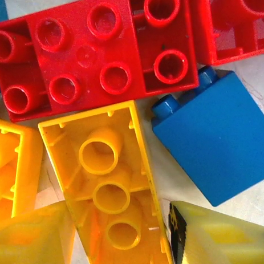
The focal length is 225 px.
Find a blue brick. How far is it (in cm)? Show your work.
Position in the image: (223, 144)
Edges: (178, 163), (258, 107)
Apparent size = sqrt((258 - 178)^2 + (163 - 107)^2) = 98 px
True size: about 3.1 cm
Distance from the camera = focal length * true size / apparent size = 225 * 3.1 / 98 = 7.1 cm
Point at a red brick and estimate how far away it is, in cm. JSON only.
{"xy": [92, 59], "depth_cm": 6.7}
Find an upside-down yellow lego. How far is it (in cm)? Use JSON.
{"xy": [107, 184], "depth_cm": 7.9}
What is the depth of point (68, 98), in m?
0.072
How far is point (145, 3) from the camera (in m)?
0.060
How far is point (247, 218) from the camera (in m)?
0.098
